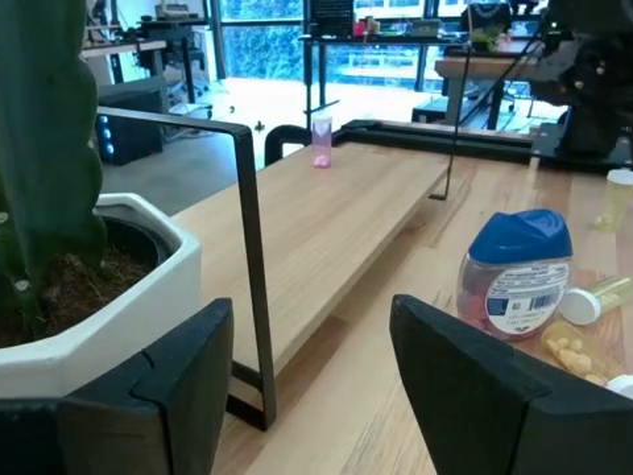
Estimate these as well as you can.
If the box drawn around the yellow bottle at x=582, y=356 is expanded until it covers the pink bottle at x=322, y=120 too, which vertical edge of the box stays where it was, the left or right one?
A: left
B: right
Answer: B: right
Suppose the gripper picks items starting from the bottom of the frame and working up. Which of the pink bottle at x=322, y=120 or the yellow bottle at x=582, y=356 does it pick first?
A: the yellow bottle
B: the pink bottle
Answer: A: the yellow bottle
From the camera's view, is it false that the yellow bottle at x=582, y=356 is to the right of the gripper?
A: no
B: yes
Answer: A: no
